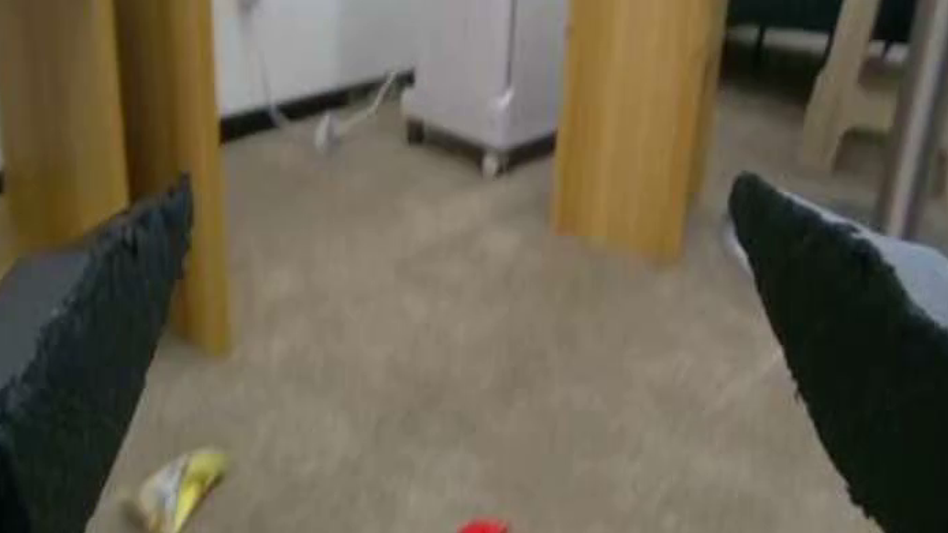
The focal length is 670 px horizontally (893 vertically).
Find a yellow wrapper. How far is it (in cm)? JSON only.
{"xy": [180, 484], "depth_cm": 65.1}
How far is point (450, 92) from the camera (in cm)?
151.1
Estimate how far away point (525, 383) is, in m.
0.86
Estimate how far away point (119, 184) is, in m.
0.76
